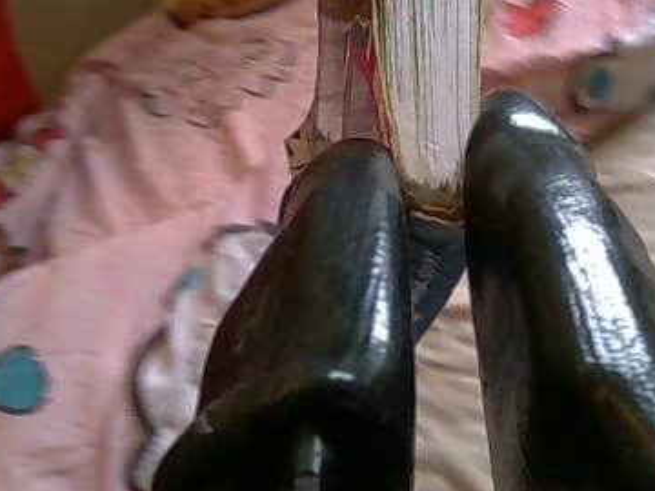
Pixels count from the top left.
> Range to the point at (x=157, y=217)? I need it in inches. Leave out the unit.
23.9
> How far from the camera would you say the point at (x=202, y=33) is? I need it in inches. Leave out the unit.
32.7
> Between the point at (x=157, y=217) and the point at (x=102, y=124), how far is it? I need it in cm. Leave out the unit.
17.7
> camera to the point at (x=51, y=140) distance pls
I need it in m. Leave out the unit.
0.718
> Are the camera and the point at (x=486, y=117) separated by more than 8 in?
No
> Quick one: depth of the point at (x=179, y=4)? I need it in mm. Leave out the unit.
881
